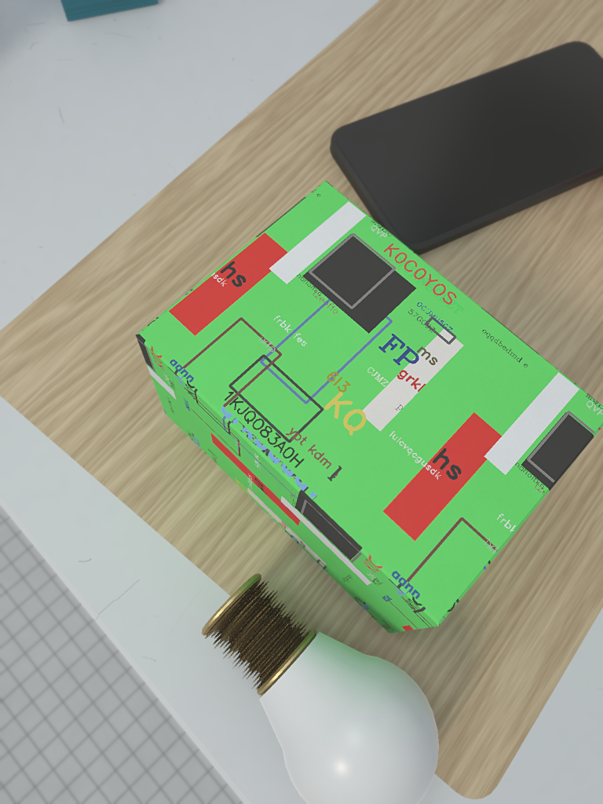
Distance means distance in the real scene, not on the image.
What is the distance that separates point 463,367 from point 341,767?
0.369 ft

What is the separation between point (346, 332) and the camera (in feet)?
0.620

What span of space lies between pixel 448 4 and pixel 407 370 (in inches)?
9.94

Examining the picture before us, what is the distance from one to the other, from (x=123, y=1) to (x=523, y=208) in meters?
0.215

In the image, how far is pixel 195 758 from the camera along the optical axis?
803 mm

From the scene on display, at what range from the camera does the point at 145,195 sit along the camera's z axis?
28.2 centimetres

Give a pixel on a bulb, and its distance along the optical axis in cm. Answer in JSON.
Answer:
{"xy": [331, 706], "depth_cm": 17.7}

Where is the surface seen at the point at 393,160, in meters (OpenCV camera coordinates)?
(0.041, -0.107, 0.287)

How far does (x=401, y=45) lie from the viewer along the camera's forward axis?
0.324 metres

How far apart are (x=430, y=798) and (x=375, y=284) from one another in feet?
0.534

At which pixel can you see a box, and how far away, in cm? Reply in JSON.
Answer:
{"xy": [367, 407], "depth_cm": 18.1}

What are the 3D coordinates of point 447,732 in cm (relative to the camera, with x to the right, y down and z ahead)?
(4.8, 10.8, 21.3)

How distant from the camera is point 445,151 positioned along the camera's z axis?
0.291 metres

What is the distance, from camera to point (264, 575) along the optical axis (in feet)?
0.746

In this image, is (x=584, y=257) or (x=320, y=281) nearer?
(x=320, y=281)

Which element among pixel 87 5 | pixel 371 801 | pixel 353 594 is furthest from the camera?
pixel 87 5

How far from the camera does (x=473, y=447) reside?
0.179 meters

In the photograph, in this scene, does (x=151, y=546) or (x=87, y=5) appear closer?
(x=151, y=546)

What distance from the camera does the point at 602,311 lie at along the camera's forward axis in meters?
0.276
